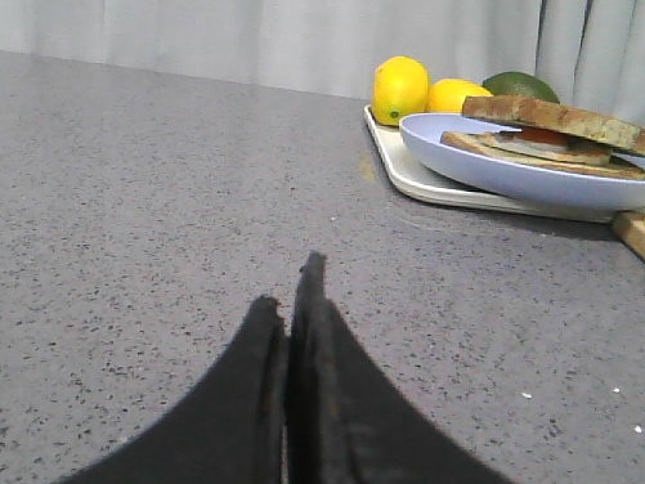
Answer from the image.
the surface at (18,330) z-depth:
0.263 meters
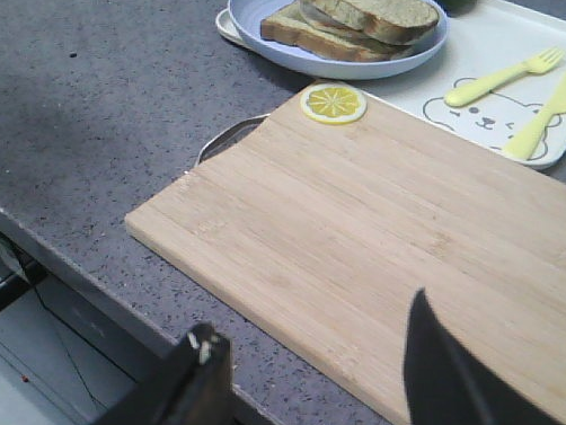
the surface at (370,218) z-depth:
0.396 meters
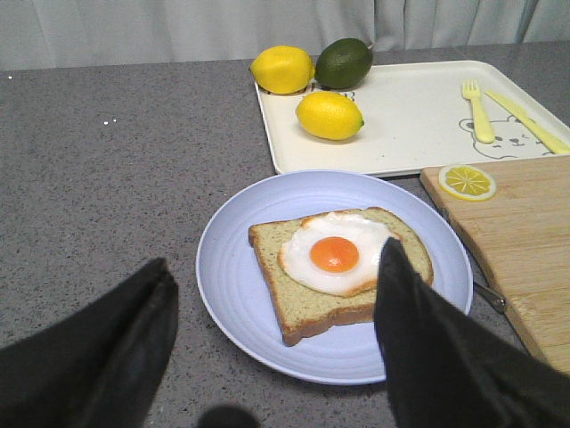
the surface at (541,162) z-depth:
0.488 meters
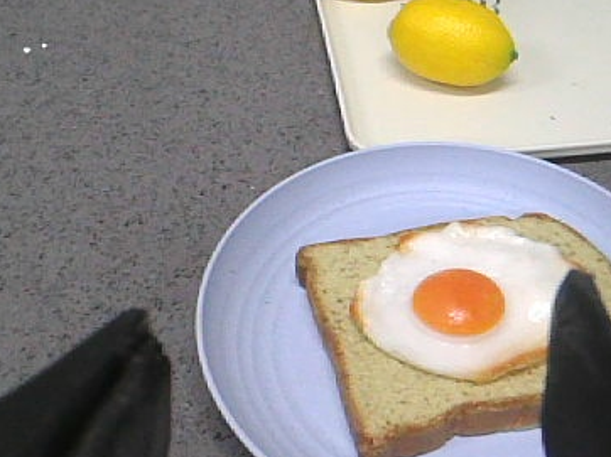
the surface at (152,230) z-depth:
0.453 meters
